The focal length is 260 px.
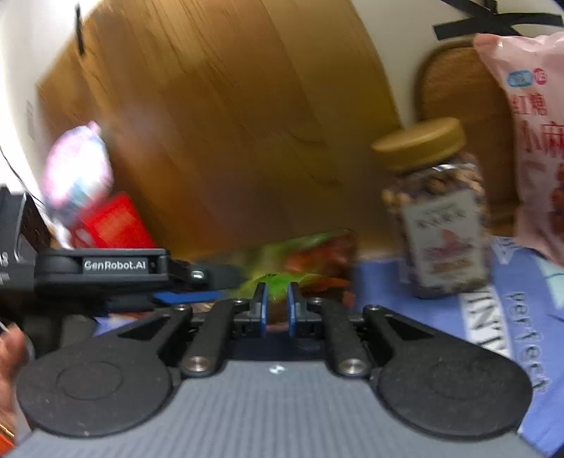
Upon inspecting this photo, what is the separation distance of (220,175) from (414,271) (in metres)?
0.249

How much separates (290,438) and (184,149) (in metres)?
0.343

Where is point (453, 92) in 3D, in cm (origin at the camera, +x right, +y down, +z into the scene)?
(15.9, -12.4, 17.3)

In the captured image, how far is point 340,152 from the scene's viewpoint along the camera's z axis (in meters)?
0.257

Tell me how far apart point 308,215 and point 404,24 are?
0.788ft

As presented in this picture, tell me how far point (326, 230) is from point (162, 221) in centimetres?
26.7

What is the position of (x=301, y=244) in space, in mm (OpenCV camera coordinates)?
(21, 14, 234)

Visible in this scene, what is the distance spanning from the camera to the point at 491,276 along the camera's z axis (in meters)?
0.173

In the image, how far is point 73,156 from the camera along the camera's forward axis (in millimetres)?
304

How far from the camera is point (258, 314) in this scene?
0.094 m

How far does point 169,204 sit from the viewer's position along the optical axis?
381 millimetres

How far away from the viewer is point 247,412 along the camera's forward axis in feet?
0.136

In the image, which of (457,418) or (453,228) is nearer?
(457,418)

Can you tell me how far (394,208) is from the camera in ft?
0.589

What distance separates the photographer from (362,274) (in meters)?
0.275

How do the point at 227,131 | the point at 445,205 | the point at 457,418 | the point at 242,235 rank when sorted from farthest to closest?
the point at 242,235
the point at 227,131
the point at 445,205
the point at 457,418

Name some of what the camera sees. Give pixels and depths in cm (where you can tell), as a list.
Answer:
- gold lid (421,144): 14.9 cm
- pink snack bag (532,134)
- green packet (273,280)

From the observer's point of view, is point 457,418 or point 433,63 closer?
point 457,418
